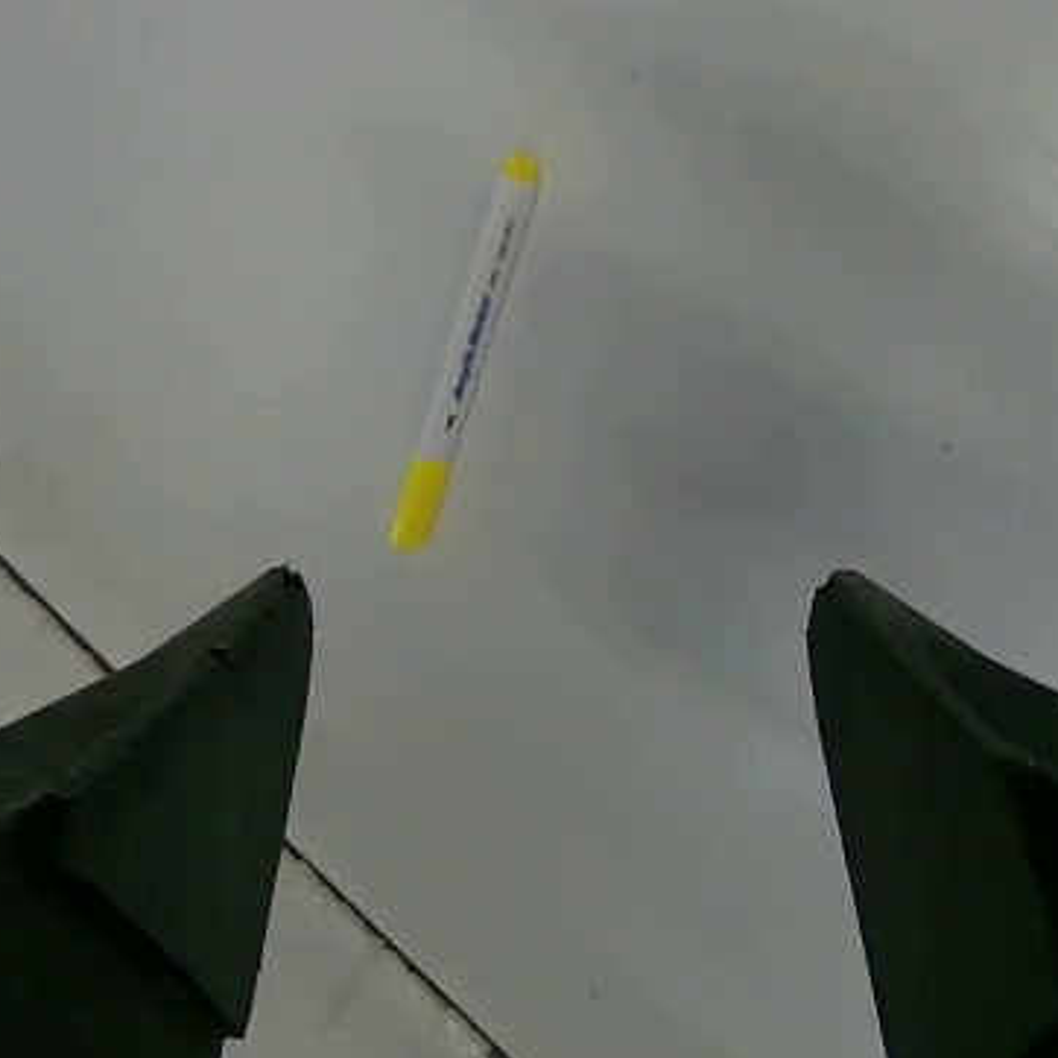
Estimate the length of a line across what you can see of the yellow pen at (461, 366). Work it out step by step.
Physical span: about 12.4 cm
Edges: (404, 551), (527, 155)
Span in pixels = sqrt((527 - 404)^2 + (551 - 155)^2) = 415 px
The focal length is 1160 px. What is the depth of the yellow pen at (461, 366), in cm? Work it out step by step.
Depth = focal length * physical span / span in pixels = 1160 * 12.4 / 415 = 34.7 cm
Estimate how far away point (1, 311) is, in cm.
41.7
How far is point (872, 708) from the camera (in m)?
0.119
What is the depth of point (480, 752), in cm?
35.3
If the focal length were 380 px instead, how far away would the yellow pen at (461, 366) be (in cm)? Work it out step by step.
Depth = focal length * physical span / span in pixels = 380 * 12.4 / 415 = 11.4 cm
